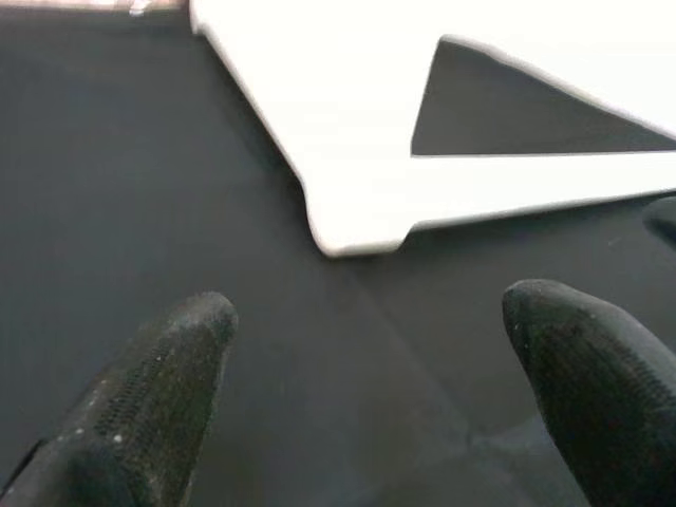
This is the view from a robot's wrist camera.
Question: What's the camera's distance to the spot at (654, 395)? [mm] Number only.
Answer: 60

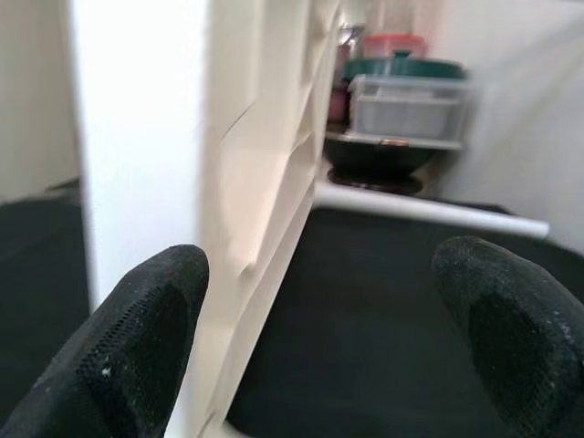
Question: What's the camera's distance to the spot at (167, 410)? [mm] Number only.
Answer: 75

